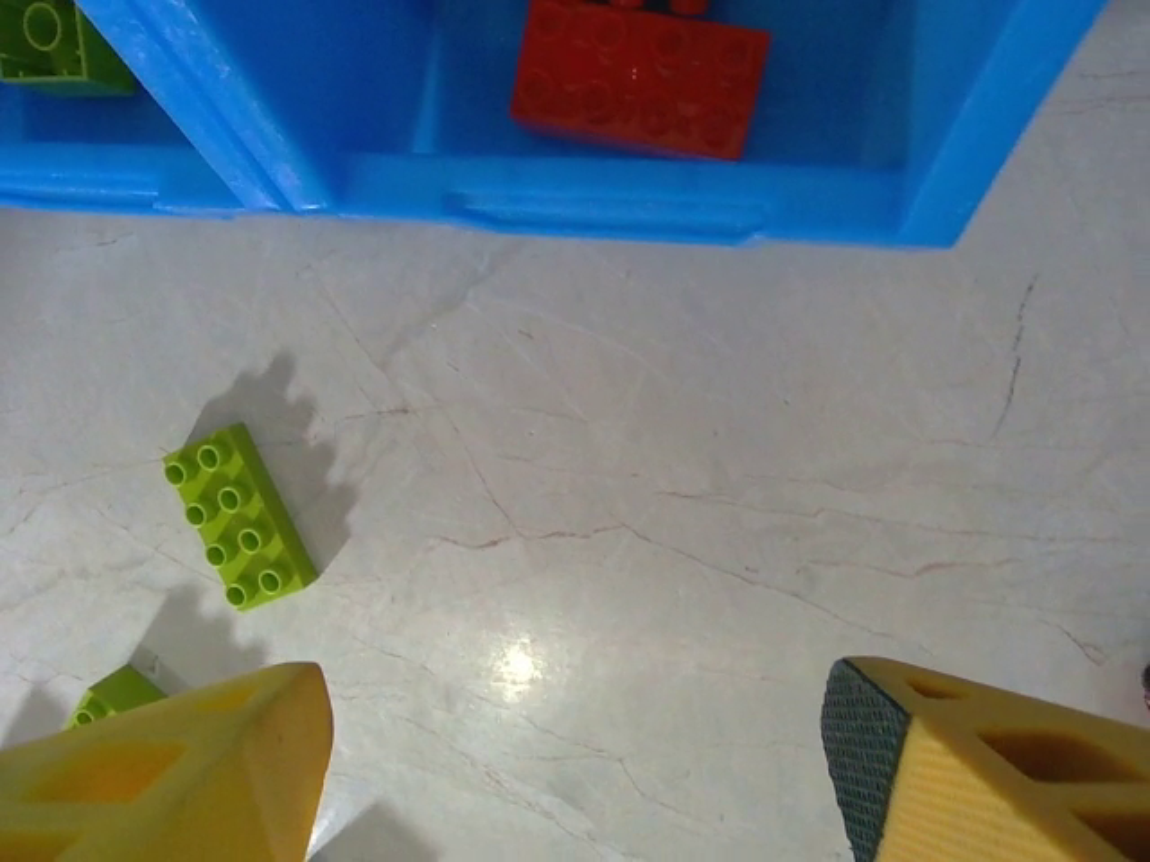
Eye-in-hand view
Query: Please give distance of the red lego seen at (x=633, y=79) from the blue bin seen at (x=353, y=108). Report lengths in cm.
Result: 7.1
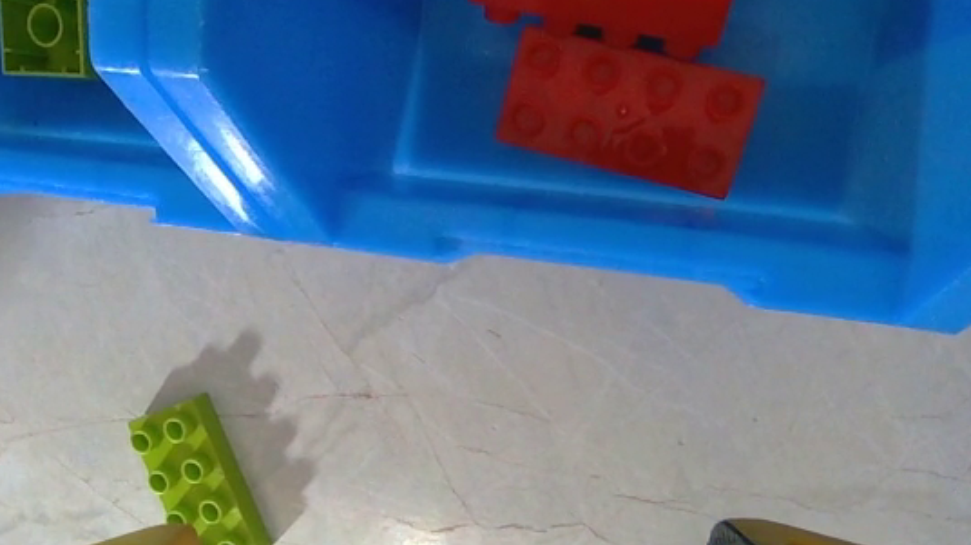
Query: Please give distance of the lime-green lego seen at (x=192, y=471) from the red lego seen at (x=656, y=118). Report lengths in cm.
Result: 19.6
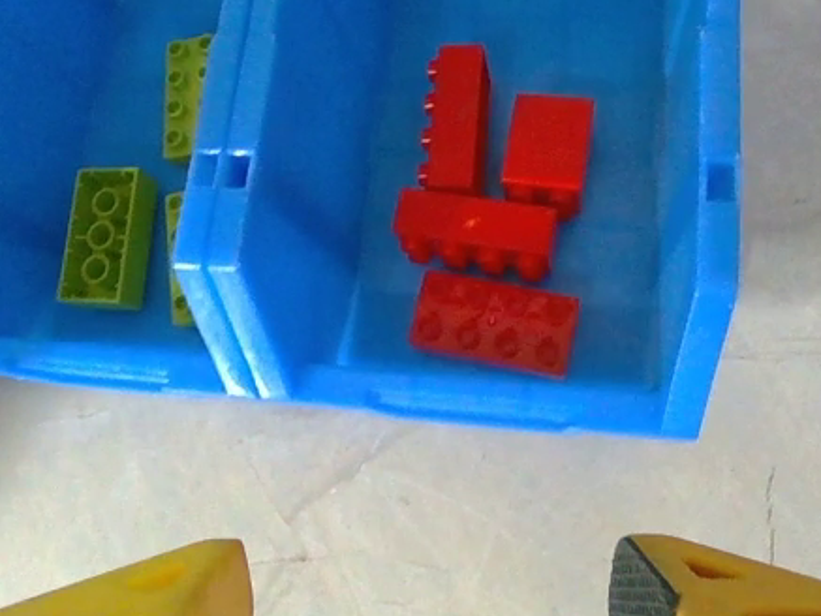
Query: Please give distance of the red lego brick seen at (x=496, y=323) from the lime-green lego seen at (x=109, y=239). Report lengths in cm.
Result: 18.7
